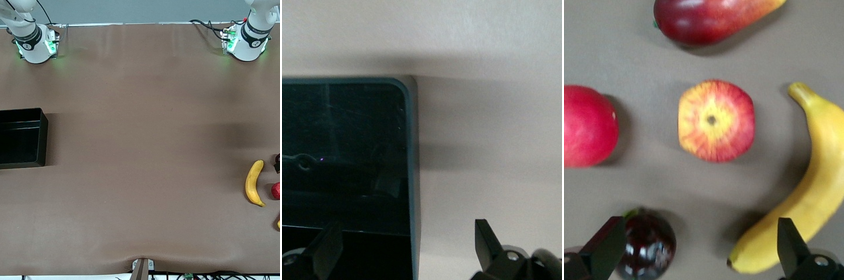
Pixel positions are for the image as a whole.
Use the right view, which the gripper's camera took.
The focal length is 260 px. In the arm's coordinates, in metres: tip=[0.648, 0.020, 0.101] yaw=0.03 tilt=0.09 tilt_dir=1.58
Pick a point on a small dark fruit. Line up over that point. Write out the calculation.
Small dark fruit: at (649, 245)
Where the gripper would land: (707, 195)
Offset right in the picture ~ -0.049 m
Offset up in the picture ~ -0.033 m
Picture right, in the arm's axes = (cos(yaw), sin(yaw)) = (cos(0.03), sin(0.03)) = (1.000, 0.030)
Picture up, in the arm's axes = (-sin(yaw), cos(yaw)) = (-0.030, 1.000)
Move = offset right * picture right + offset up * picture up = -0.049 * (1.000, 0.030) + (-0.033) * (-0.030, 1.000) = (-0.048, -0.034) m
Goal = tip + move = (0.648, 0.020) + (-0.048, -0.034) = (0.600, -0.014) m
Distance to move = sqrt((-0.048)**2 + (-0.034)**2) = 0.059 m
Already lined up (within 0.02 m)? 0.059 >= 0.02, so no
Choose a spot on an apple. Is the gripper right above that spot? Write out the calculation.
Apple: at (715, 121)
Where the gripper would land: (707, 195)
Offset right in the picture ~ 0.010 m
Offset up in the picture ~ 0.072 m
Picture right, in the arm's axes = (cos(yaw), sin(yaw)) = (cos(0.03), sin(0.03)) = (1.000, 0.030)
Picture up, in the arm's axes = (-sin(yaw), cos(yaw)) = (-0.030, 1.000)
Move = offset right * picture right + offset up * picture up = 0.010 * (1.000, 0.030) + 0.072 * (-0.030, 1.000) = (0.008, 0.072) m
Goal = tip + move = (0.648, 0.020) + (0.008, 0.072) = (0.656, 0.092) m
Distance to move = sqrt(0.008**2 + 0.072**2) = 0.072 m
Lined up (within 0.02 m)? 0.072 >= 0.02, so no
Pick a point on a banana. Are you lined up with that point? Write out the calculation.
Banana: at (816, 185)
Where the gripper would land: (707, 195)
Offset right in the picture ~ 0.099 m
Offset up in the picture ~ 0.014 m
Picture right, in the arm's axes = (cos(yaw), sin(yaw)) = (cos(0.03), sin(0.03)) = (1.000, 0.030)
Picture up, in the arm's axes = (-sin(yaw), cos(yaw)) = (-0.030, 1.000)
Move = offset right * picture right + offset up * picture up = 0.099 * (1.000, 0.030) + 0.014 * (-0.030, 1.000) = (0.099, 0.017) m
Goal = tip + move = (0.648, 0.020) + (0.099, 0.017) = (0.747, 0.037) m
Distance to move = sqrt(0.099**2 + 0.017**2) = 0.100 m
Lined up (within 0.02 m)? 0.100 >= 0.02, so no
